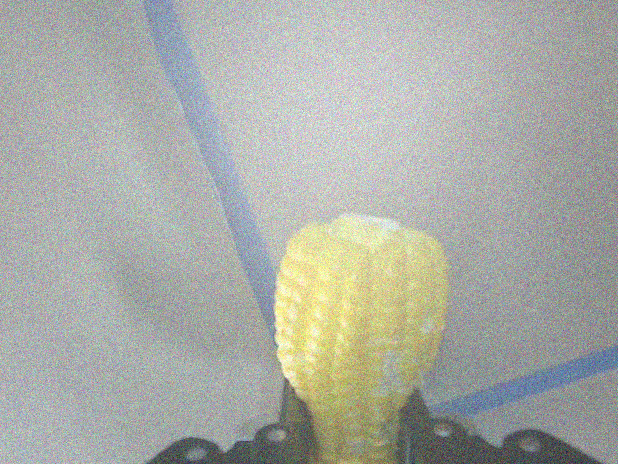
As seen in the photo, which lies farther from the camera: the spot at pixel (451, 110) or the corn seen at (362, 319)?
spot at pixel (451, 110)

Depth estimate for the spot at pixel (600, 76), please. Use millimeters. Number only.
156

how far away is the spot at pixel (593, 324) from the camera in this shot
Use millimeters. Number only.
181

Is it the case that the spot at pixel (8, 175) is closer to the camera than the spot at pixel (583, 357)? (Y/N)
Y

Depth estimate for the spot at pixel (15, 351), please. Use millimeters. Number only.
170

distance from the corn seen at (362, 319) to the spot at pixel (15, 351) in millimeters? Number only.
137

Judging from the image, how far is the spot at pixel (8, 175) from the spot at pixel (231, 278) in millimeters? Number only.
84

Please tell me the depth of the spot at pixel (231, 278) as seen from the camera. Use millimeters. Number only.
168

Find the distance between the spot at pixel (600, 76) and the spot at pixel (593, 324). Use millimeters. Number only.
96

